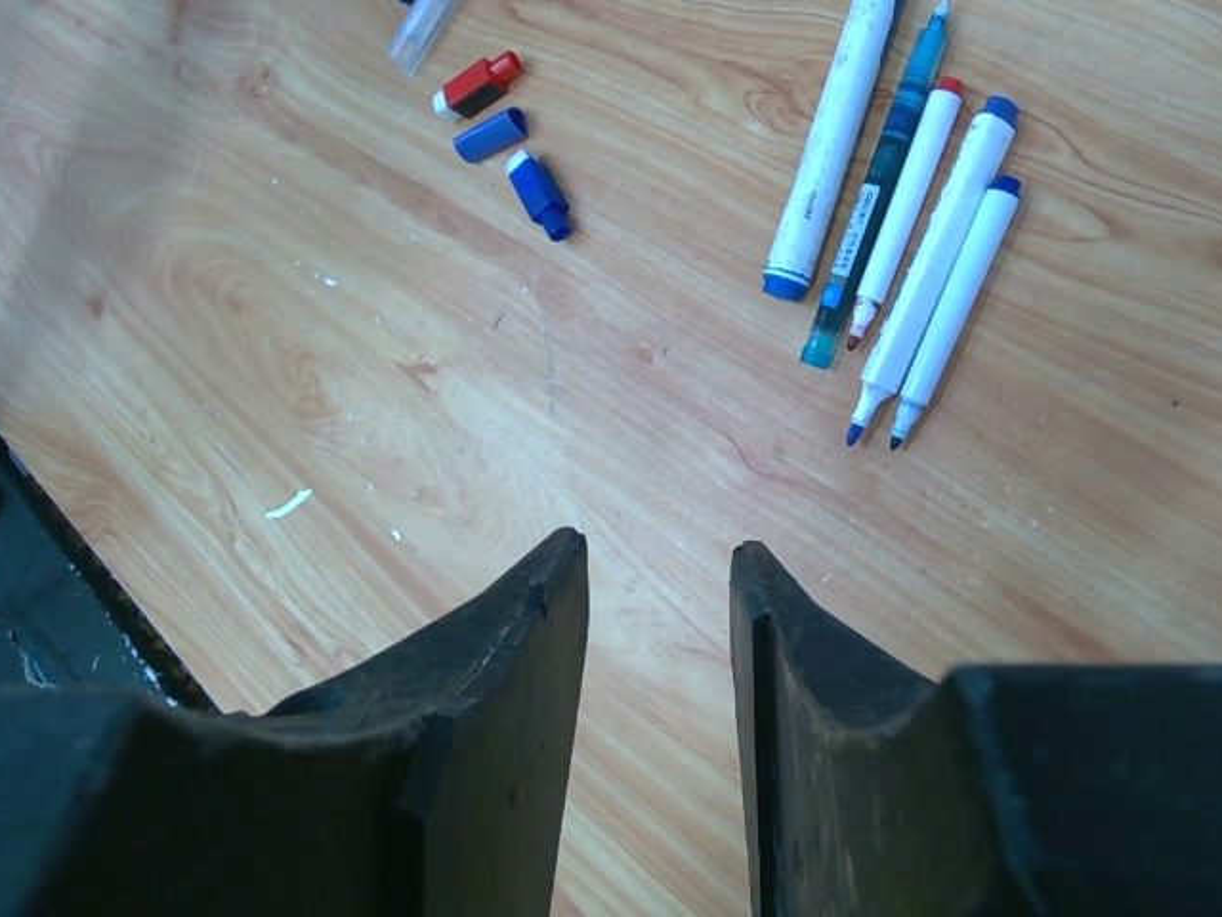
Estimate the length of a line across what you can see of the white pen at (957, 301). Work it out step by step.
Actual size ≈ 8.7 cm
Endpoints: (892, 448), (1012, 178)
Size in pixels = √((1012 - 892)² + (448 - 178)²) = 295 px
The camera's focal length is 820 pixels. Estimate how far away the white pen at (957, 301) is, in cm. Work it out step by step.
Depth = focal length · actual size / size in pixels = 820 · 8.7 / 295 = 24.2 cm
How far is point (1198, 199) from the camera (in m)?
0.224
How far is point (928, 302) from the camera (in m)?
0.248
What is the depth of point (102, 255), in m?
0.472
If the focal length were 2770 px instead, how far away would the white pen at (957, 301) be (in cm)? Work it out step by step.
Depth = focal length · actual size / size in pixels = 2770 · 8.7 / 295 = 81.7 cm
